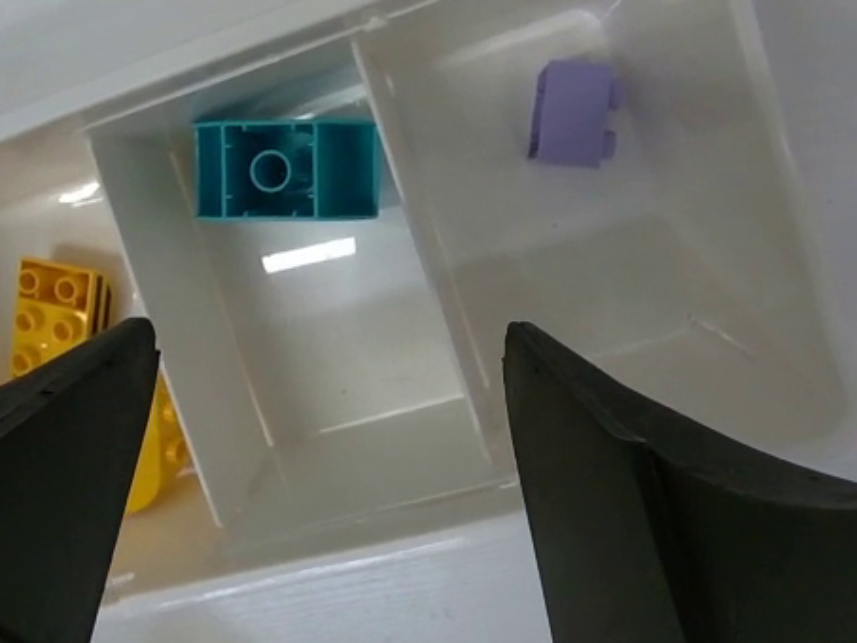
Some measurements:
> If rows were numbered upward starting from the bottom edge, which of the yellow-orange plastic brick at (163, 447) or the square purple brick at (576, 91) would be in a higher-numbered row?
the square purple brick
> If someone blew on the teal plastic brick at (260, 171) from the side facing away from the middle of the photo, which way would it drift in the image, right or left?
right
> A gripper sweeps horizontally across the image from the right edge to the left edge. Which does it pass first, the teal plastic brick at (260, 171) or the square purple brick at (576, 91)?
the square purple brick
> Suppose the camera were aimed squarely at the yellow-orange plastic brick at (163, 447). Which way, left or right, should it pan to center the square purple brick at (576, 91)?
right
> Someone directly in front of the camera, looking back at it, wants to face the yellow-orange plastic brick at (163, 447). Should they turn right or left?
right
